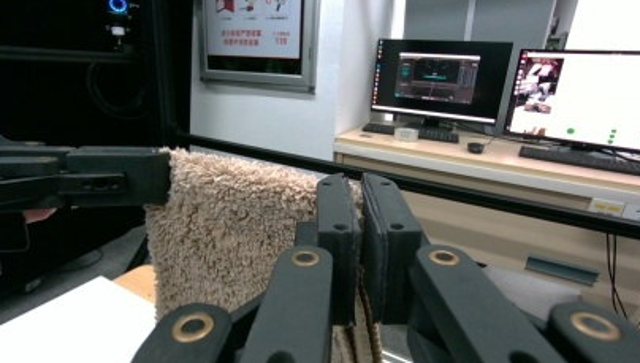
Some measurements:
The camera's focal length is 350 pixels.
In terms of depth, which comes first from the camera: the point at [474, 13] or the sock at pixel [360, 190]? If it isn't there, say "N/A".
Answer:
N/A
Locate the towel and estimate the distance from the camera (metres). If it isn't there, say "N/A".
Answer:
[225, 229], 0.14 meters
